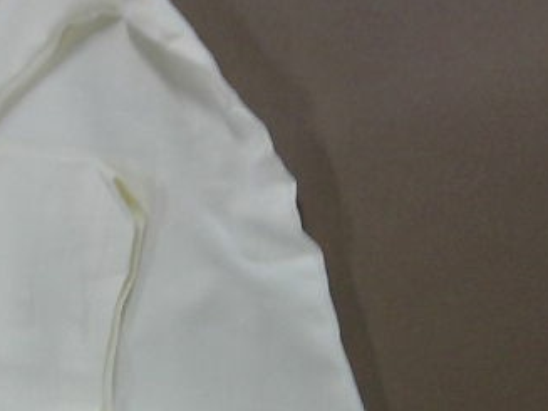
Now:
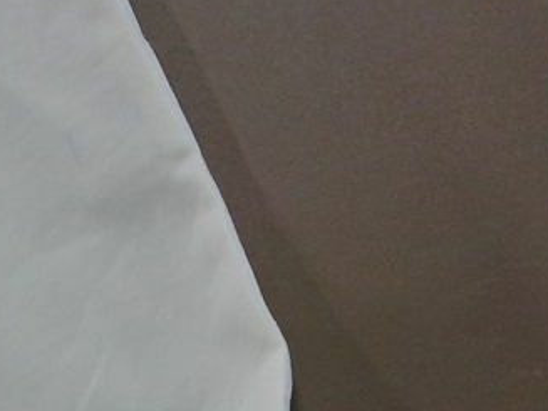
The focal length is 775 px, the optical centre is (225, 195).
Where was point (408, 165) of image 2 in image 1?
out of view
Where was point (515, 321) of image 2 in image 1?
out of view
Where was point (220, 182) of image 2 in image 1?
out of view
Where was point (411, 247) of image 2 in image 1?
out of view
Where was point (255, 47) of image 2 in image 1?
out of view
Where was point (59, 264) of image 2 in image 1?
out of view
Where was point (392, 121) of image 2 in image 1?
out of view
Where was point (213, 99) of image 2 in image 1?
out of view
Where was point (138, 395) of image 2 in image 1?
out of view
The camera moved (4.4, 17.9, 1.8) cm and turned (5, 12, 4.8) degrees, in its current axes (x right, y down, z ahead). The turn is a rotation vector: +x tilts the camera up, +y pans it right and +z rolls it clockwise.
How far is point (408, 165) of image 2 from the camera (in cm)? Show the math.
In image 1: out of view, so can't triangulate
Depth by eye ≈ 19.6 cm
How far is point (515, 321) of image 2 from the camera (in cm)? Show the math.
In image 1: out of view, so can't triangulate
Depth by eye ≈ 18.5 cm
